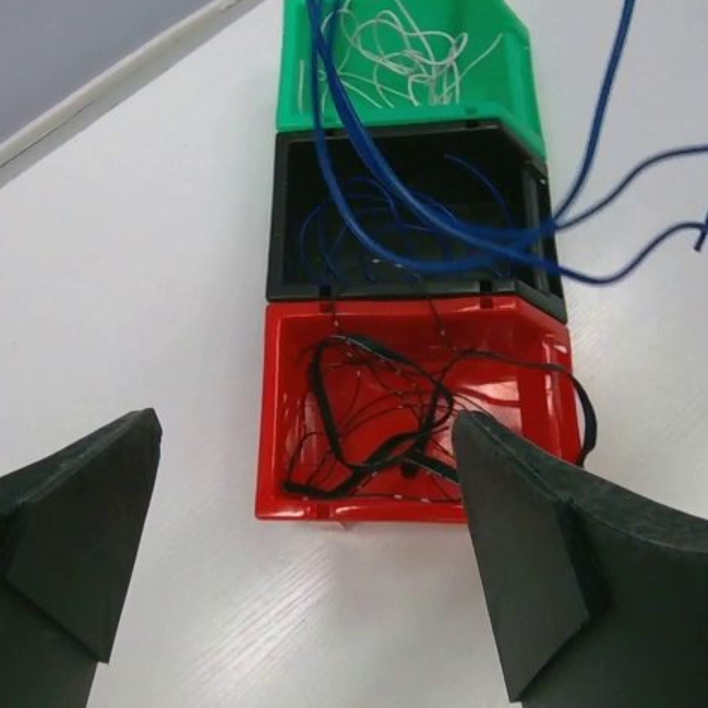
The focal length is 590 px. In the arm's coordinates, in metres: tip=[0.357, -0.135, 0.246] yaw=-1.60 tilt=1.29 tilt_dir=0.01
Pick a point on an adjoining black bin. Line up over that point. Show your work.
Adjoining black bin: pixel (318, 261)
Where the gripper would land: (360, 510)
Gap right in the picture ≈ -0.030 m
Gap up in the picture ≈ 0.182 m
Picture right, in the arm's axes = (cos(yaw), sin(yaw)) = (cos(-1.60), sin(-1.60)) = (-0.029, -1.000)
Picture up, in the arm's axes = (-sin(yaw), cos(yaw)) = (1.000, -0.029)
Move = gap right × picture right + gap up × picture up = -0.030 × (-0.029, -1.000) + 0.182 × (1.000, -0.029) = (0.183, 0.025) m
New position = tip + move = (0.357, -0.135) + (0.183, 0.025) = (0.540, -0.110) m
Distance to move = √(0.183² + 0.025²) = 0.185 m
Lined up before moving (within 0.02 m)? 0.185 ≥ 0.02, so no
